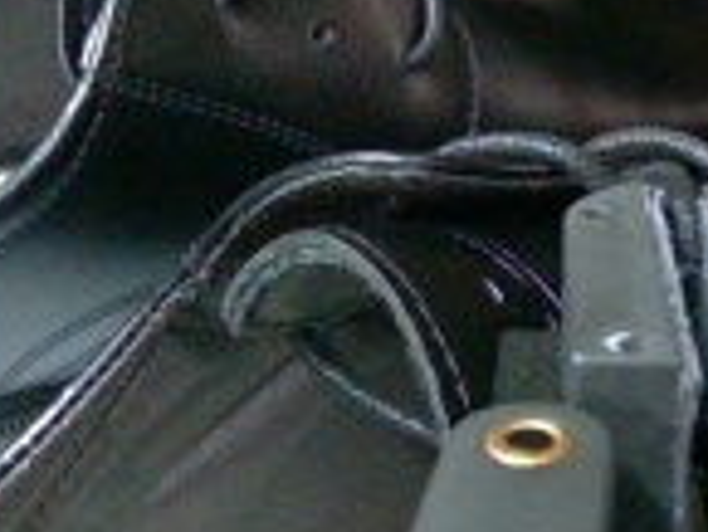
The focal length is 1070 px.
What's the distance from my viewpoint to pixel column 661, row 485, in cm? 7.5 centimeters
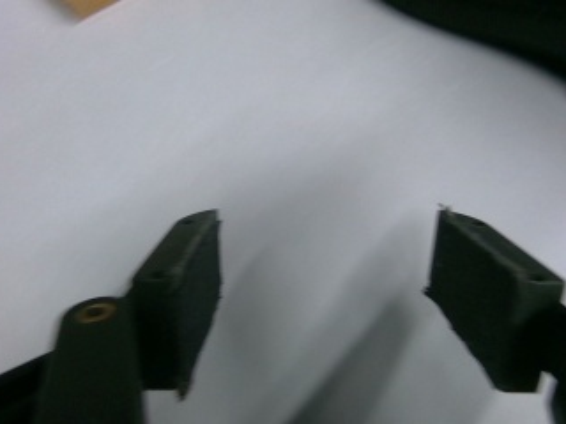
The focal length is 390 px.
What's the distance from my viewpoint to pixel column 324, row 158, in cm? 14.5 centimeters
